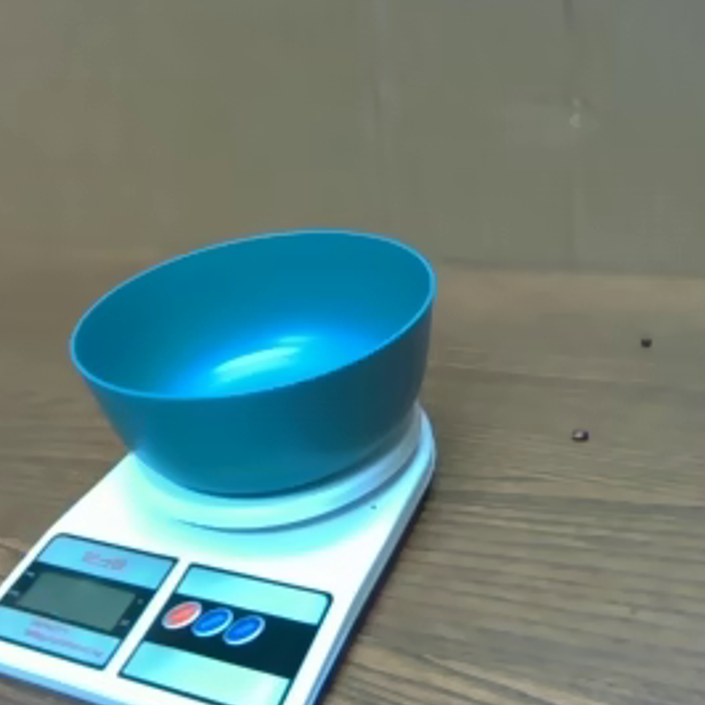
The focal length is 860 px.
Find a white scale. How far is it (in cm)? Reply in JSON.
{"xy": [173, 610], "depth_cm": 34.3}
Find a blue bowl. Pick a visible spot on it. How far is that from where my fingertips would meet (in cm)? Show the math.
Where the fingertips would meet: at (348, 619), depth ~ 9.5 cm
Blue bowl: at (247, 351), depth ~ 47.3 cm
Ahead = object depth - fingertip depth = 47.3 - 9.5 = 37.8 cm
Right of the fingertips ~ -5.6 cm
Down from the fingertips ~ -0.9 cm
Straight-line distance = sqrt(ahead**2 + right**2 + down**2) = sqrt(37.8**2 + (-5.6)**2 + (-0.9)**2) = 38.2 cm
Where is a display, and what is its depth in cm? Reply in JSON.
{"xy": [88, 602], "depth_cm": 35.5}
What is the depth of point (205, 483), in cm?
35.8
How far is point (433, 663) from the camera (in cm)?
32.6
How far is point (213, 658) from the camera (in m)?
0.32
